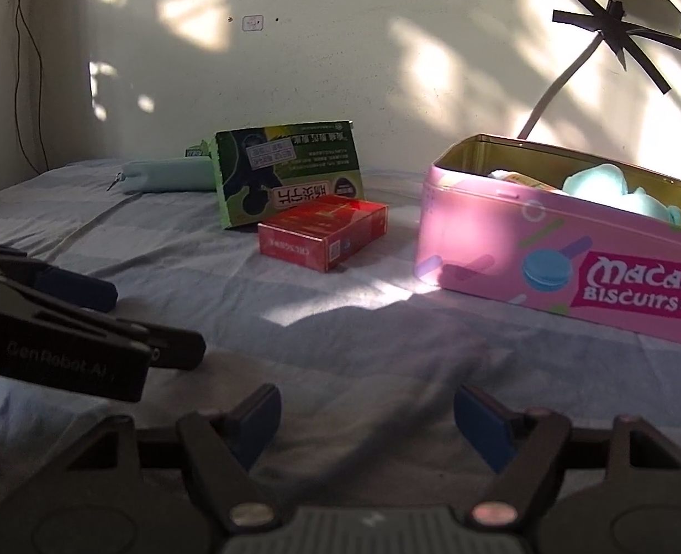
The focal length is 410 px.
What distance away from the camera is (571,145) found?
48.3cm

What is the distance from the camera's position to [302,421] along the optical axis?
158 millimetres

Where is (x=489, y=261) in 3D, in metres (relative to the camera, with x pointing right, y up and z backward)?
(0.085, 0.009, -0.227)

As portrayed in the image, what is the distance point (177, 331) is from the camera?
17.2 centimetres

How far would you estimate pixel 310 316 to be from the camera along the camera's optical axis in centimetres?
22.0

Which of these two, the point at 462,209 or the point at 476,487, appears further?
the point at 462,209

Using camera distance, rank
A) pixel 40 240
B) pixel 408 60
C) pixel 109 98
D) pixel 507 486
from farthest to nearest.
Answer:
pixel 109 98
pixel 408 60
pixel 40 240
pixel 507 486

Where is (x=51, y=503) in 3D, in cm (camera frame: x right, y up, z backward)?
(-4.9, -3.6, -4.7)

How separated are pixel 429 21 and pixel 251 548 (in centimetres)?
57.2

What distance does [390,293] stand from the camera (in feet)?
0.791

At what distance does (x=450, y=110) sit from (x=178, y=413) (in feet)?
1.638

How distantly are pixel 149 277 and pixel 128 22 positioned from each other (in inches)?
22.89

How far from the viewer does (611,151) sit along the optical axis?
1.535 ft

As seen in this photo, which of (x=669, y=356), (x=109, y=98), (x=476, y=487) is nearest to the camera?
(x=476, y=487)

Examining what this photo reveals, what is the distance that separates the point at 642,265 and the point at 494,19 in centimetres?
41.8

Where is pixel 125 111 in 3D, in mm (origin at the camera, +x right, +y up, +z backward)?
(-389, 298, -624)

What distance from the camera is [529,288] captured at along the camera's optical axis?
223 mm

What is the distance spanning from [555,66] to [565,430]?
0.533 metres

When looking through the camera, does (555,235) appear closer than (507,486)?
No

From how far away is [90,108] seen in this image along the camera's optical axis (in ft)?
2.087

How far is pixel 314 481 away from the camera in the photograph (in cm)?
13.1

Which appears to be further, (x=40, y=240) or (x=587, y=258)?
(x=40, y=240)

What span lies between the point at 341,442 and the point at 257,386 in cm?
4.9
